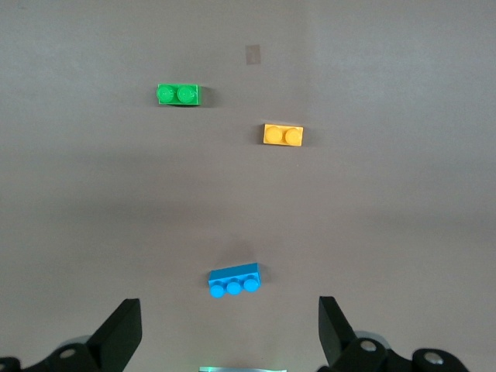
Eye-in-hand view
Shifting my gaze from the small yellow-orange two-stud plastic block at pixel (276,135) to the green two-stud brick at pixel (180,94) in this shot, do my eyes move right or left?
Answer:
left
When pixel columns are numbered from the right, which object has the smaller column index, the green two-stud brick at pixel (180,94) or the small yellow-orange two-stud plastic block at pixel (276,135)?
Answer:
the small yellow-orange two-stud plastic block
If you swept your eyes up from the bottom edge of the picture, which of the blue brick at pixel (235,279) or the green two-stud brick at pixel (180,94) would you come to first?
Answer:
the blue brick
